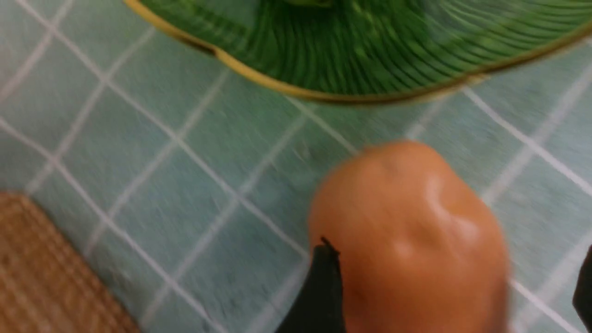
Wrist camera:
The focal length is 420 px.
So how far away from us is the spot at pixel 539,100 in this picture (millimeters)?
169 millimetres
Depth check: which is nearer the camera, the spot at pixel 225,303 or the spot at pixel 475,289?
The spot at pixel 475,289
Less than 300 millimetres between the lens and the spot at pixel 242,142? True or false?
True
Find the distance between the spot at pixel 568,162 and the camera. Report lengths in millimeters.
169 millimetres
